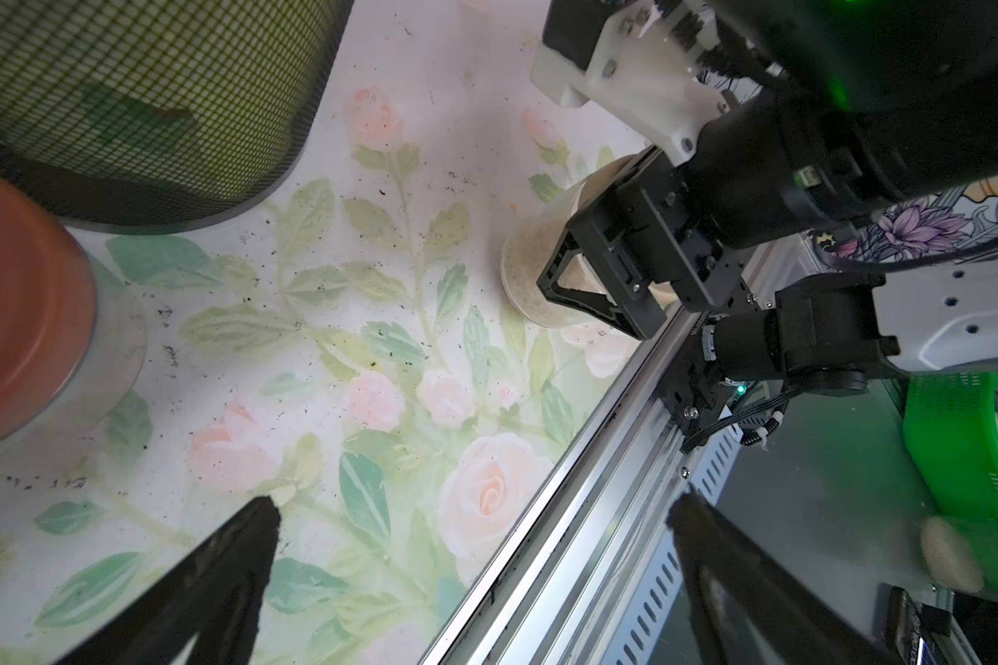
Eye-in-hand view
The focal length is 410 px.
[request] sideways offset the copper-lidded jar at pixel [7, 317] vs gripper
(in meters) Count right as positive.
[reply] -0.132
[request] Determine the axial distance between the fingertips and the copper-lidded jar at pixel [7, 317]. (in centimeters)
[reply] 3.5
